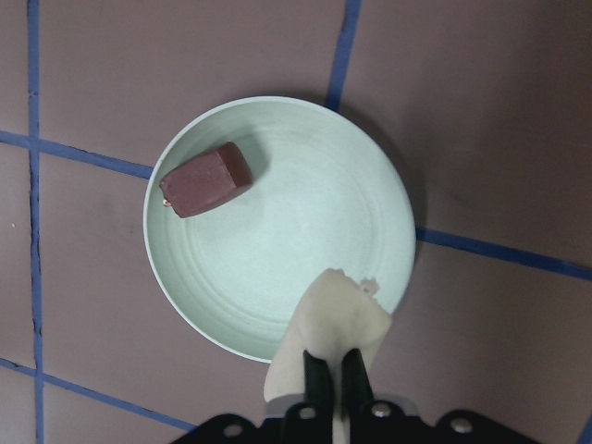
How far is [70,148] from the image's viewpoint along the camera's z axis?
1.145 ft

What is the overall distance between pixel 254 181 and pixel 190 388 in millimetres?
208

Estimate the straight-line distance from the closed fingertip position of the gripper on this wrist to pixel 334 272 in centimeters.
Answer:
4.2

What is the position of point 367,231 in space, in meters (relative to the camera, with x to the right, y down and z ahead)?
(0.049, 0.008, 0.309)

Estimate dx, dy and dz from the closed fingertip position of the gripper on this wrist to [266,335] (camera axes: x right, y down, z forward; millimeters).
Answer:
(-38, 33, 183)

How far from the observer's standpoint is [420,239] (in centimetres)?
30.5

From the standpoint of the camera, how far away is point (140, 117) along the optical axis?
1.075 feet

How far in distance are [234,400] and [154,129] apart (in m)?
0.24

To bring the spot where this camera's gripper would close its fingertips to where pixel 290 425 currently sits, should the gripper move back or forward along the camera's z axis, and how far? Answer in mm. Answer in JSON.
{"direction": "back", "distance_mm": 52}

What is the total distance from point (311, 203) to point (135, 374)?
24.3cm

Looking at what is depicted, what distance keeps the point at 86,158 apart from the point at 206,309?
6.18 inches

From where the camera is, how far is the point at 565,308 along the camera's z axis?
0.29 m

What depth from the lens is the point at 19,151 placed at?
14.22 inches

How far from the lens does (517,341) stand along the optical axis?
30.9cm

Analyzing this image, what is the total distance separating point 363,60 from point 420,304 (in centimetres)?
17.8

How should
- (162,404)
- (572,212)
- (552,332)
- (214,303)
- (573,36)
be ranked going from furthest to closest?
(162,404) > (214,303) > (552,332) > (572,212) > (573,36)

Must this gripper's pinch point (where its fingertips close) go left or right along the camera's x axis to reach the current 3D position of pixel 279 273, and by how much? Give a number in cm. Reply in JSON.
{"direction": "left", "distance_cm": 2.8}

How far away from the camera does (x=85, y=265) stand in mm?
380

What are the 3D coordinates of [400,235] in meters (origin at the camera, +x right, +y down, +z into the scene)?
(0.068, 0.010, 0.292)

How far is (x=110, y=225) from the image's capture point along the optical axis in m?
0.36

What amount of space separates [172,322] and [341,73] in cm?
25.1

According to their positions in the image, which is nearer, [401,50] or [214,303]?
[401,50]

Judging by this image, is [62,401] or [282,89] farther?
[62,401]

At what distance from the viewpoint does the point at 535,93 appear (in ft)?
0.86

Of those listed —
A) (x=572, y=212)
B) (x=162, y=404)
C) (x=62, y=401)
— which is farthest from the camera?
(x=62, y=401)

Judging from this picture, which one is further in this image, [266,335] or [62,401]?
[62,401]

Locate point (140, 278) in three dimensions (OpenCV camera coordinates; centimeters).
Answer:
(-13.8, 5.0, 37.0)
